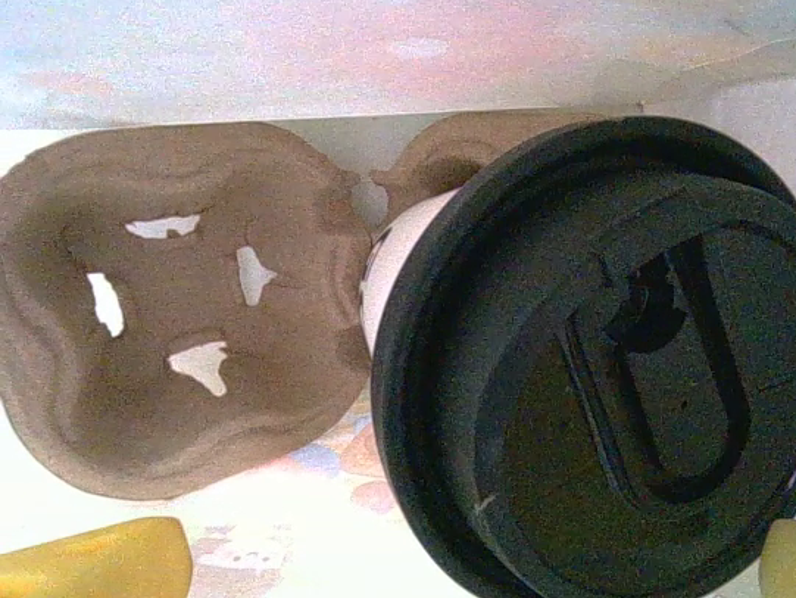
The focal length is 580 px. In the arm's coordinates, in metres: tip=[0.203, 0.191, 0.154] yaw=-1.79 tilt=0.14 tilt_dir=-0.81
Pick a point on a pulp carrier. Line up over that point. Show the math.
Pulp carrier: at (193, 298)
Where the gripper would land: (475, 543)
Error right in the picture ≈ -0.090 m
Error up in the picture ≈ 0.009 m
Picture right, in the arm's axes = (cos(yaw), sin(yaw)) = (cos(-1.79), sin(-1.79)) = (-0.217, -0.976)
Picture up, in the arm's axes = (-sin(yaw), cos(yaw)) = (0.976, -0.217)
Move = error right × picture right + error up × picture up = -0.090 × (-0.217, -0.976) + 0.009 × (0.976, -0.217) = (0.028, 0.086) m
Target = tip + move = (0.203, 0.191) + (0.028, 0.086) = (0.231, 0.277) m
Length of the move = √(0.028² + 0.086²) = 0.090 m
Lined up already (within 0.02 m)? 0.090 ≥ 0.02, so no
